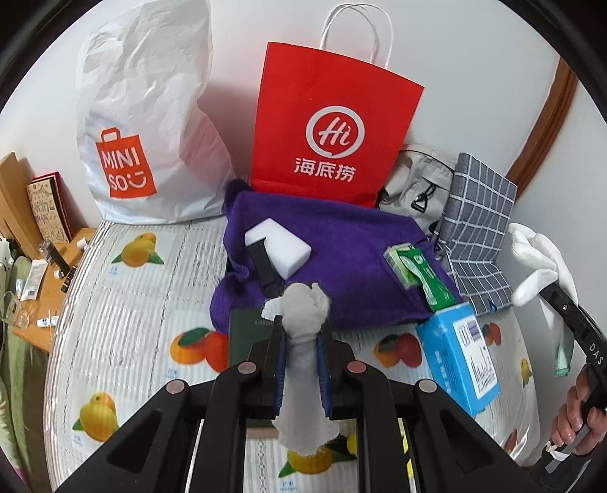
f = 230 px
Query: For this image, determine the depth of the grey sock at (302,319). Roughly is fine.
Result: 107mm
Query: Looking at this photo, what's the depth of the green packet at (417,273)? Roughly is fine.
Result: 324mm
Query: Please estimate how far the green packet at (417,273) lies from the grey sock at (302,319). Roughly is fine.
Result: 281mm
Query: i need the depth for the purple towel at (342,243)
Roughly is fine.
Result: 375mm
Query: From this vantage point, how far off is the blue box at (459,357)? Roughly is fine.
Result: 227mm
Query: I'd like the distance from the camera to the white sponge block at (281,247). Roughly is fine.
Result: 302mm
